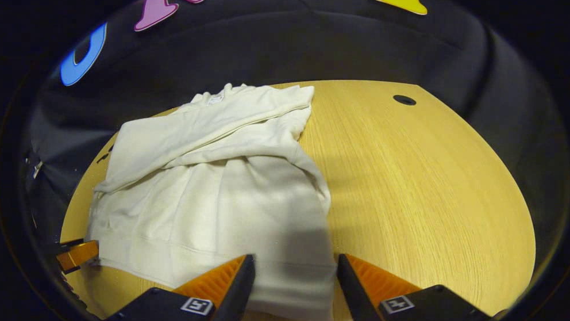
Q: How do the garment near (219, 210) and the point at (208, 253) compare, which is closer to the camera?
A: The point at (208, 253)
Q: depth check: the point at (216, 222) vs the point at (372, 163), which is farther
A: The point at (372, 163)
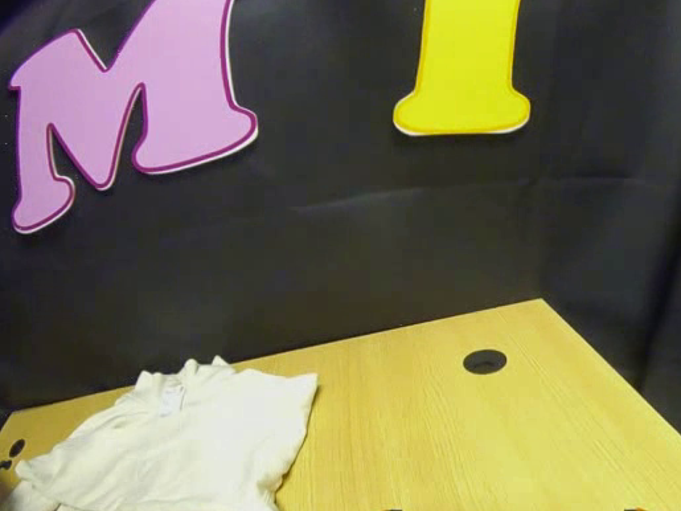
Q: How do the garment near (160, 481) and the point at (250, 411) compare, which is closer to the camera?
A: The garment near (160, 481)
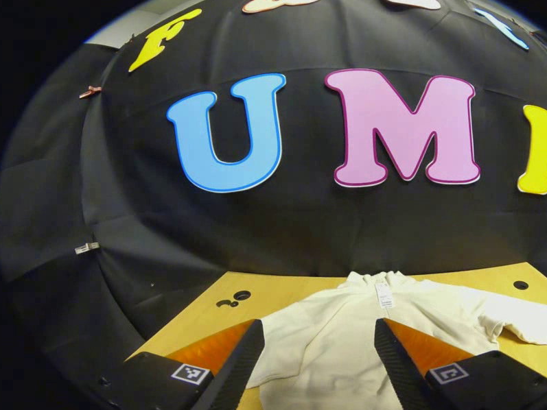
Q: How do the point at (390, 360) and the cream garment near (327, 358) compare, which is closer to the camera?
A: The point at (390, 360)
